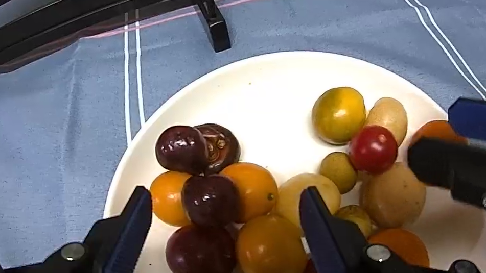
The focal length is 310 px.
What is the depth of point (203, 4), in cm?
28.9
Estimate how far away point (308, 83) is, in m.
0.233
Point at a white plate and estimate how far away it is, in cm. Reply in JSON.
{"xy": [266, 77], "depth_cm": 23.4}
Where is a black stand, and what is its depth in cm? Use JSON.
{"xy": [71, 4], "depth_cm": 28.4}
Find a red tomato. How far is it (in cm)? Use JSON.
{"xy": [374, 147], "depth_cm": 16.6}
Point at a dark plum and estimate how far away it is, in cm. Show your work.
Location: (210, 199)
Opposite edges: (181, 201), (240, 201)
Size in the image = 240 - 181 = 59 px
Actual size ≈ 3.0 cm
Depth = focal length × actual size / size in the image = 310 × 3.0 / 59 = 15.8 cm
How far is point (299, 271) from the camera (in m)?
0.148
